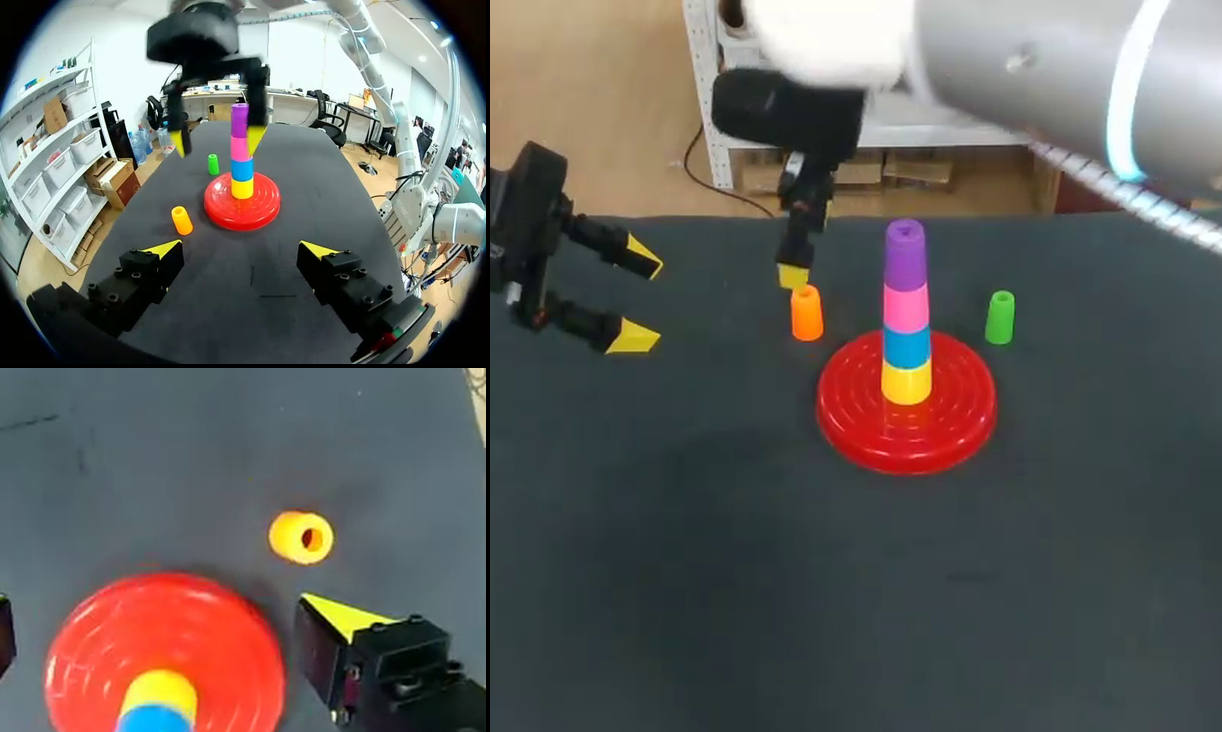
depth of the orange cylinder at <303, 534>
Answer in centimetres. Format: JSON
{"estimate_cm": 24.2}
How much distance separates the camera from the surface at <160, 526> (centimetres)? Format: JSON
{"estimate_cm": 26.5}
Camera-to-surface at <440, 372> range (centimetres)? Format: JSON
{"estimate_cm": 27.3}
How far back from the lens is the surface at <80, 638> (centimetres)? Format: JSON
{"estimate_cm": 24.6}
